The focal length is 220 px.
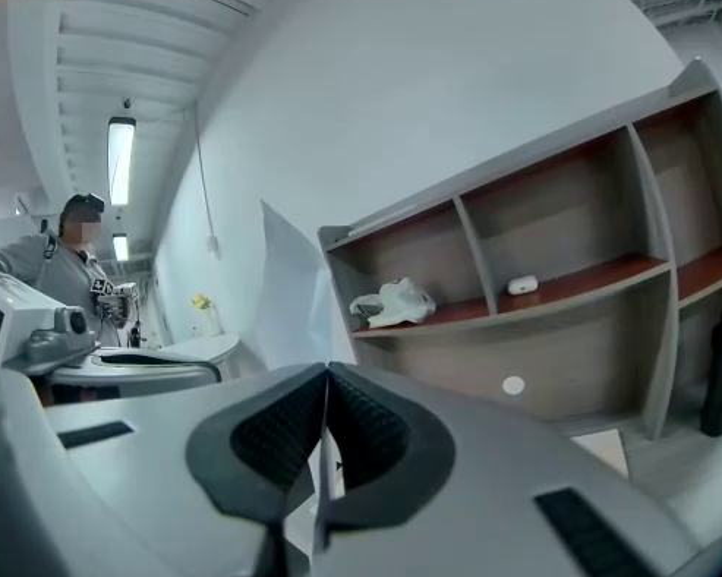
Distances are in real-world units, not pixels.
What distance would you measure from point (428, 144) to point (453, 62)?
8.71 inches

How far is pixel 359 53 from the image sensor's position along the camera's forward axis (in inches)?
17.44

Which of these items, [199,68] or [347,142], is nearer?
[347,142]

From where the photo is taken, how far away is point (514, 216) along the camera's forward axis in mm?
392

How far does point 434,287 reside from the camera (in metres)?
0.527

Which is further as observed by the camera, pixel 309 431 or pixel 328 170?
pixel 328 170

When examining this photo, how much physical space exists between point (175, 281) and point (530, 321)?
3011mm

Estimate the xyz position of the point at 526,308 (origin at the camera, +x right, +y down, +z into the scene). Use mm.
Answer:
(260, 37, 315)

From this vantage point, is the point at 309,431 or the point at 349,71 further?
the point at 349,71

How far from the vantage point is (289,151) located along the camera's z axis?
0.681 m

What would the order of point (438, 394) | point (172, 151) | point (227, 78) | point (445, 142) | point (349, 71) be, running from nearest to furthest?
point (438, 394) < point (445, 142) < point (349, 71) < point (227, 78) < point (172, 151)

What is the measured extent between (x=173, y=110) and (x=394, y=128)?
1.973m

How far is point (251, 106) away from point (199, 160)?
741mm

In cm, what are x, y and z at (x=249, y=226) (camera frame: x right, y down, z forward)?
(-51.3, -28.0, 91.4)

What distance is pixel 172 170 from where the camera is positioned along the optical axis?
160.7cm

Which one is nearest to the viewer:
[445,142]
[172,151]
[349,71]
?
[445,142]

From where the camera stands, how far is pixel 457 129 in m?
0.403

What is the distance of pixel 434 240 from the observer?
0.500 metres

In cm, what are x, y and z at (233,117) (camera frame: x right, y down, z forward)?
(-65.7, -88.5, 83.4)

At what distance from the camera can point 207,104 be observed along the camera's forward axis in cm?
98.8

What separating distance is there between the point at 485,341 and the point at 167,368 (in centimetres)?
55.5

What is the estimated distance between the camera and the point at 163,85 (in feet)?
2.628

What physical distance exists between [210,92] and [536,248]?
1947mm
